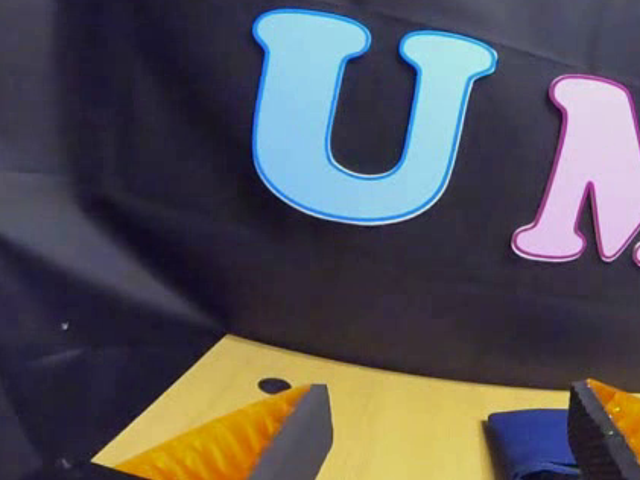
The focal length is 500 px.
The estimated depth of the folded jeans near (535, 453) from the camera is 22 inches.
Depth comparison of the point at (544, 63) and the point at (117, 201): the farther is the point at (117, 201).
Judging by eye, the point at (535, 395) is 29 inches from the camera.
